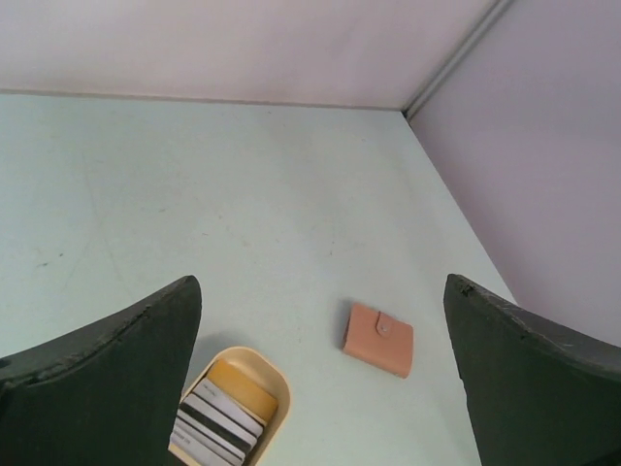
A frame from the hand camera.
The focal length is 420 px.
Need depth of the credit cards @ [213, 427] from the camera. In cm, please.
42.6 centimetres.
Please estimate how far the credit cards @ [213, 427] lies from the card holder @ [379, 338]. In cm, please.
25.5 centimetres.
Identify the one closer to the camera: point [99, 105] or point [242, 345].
Point [242, 345].
